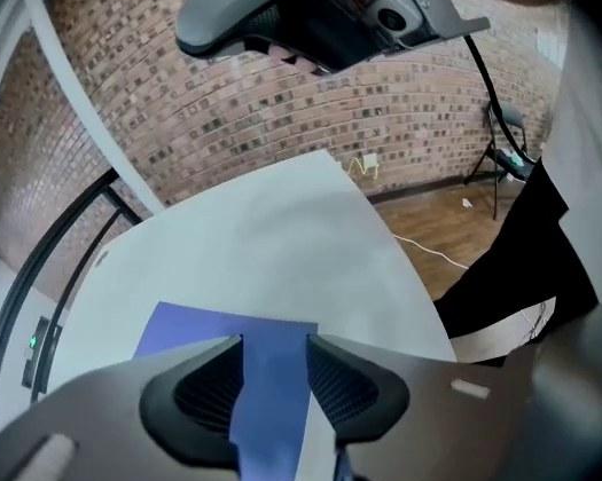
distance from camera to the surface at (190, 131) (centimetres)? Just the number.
75.7
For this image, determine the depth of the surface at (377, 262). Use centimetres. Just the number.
18.9
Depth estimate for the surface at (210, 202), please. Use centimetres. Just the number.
33.8
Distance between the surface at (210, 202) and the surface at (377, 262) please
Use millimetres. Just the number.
335
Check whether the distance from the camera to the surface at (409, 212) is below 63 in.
yep
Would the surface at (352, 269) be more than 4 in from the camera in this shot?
yep
